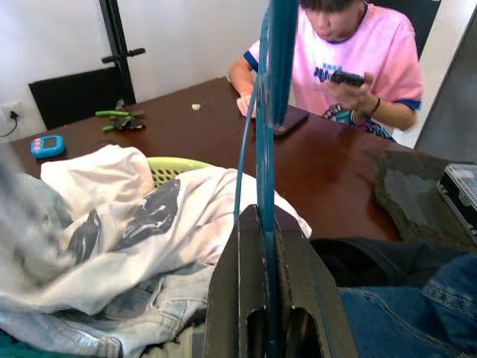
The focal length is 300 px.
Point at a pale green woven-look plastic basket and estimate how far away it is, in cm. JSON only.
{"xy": [165, 167], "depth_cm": 46.7}
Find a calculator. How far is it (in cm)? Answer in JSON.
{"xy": [48, 145], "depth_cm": 63.2}
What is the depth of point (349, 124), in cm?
86.1
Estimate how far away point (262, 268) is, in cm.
7.3
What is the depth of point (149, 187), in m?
0.440
